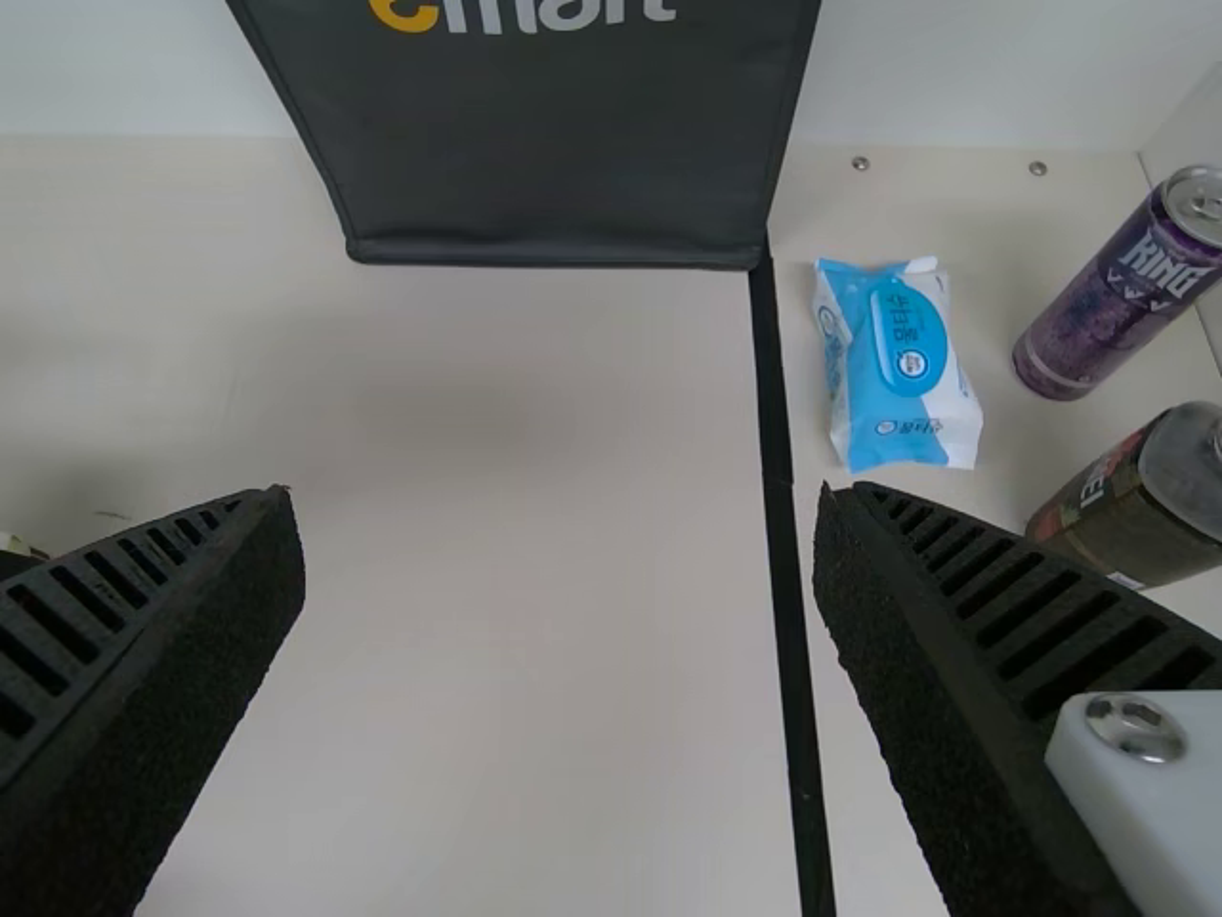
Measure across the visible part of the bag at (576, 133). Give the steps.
Physical size ≈ 28.7 cm
Endpoints: (302, 133), (785, 133)
Size in the image = 785 - 302 = 483 px
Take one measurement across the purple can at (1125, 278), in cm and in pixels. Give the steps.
Physical size ≈ 5.4 cm
Endpoints: (1099, 252), (1169, 322)
Size in the image = sqrt((1169 - 1099)^2 + (322 - 252)^2) = 99 px
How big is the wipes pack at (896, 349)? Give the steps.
Physical size ≈ 12.7 cm
Endpoints: (885, 267), (911, 460)
Size in the image = sqrt((911 - 885)^2 + (460 - 267)^2) = 195 px
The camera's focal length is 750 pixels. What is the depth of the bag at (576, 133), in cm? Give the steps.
Depth = focal length * physical size / size in the image = 750 * 28.7 / 483 = 44.6 cm
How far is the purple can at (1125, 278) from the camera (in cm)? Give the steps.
Depth = focal length * physical size / size in the image = 750 * 5.4 / 99 = 40.9 cm
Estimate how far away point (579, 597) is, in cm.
44.1
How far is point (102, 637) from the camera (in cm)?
7.7
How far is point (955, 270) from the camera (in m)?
0.546
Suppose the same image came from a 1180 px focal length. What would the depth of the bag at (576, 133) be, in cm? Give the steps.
Depth = focal length * physical size / size in the image = 1180 * 28.7 / 483 = 70.1 cm
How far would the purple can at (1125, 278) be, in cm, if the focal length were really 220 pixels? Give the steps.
Depth = focal length * physical size / size in the image = 220 * 5.4 / 99 = 12.0 cm
